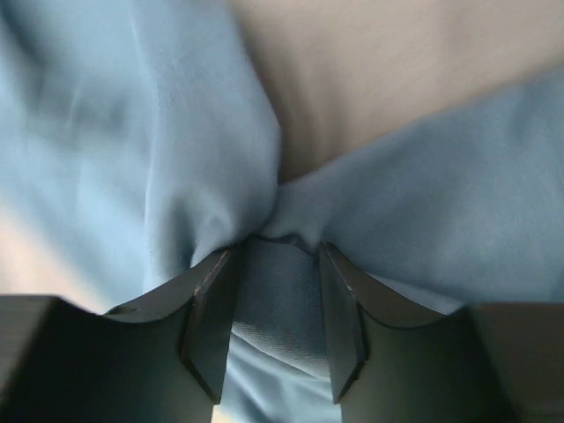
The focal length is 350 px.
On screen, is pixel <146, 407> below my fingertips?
yes
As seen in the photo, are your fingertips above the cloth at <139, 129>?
no
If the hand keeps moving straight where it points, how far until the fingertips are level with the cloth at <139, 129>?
6 cm
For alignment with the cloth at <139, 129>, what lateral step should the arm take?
left 7 cm
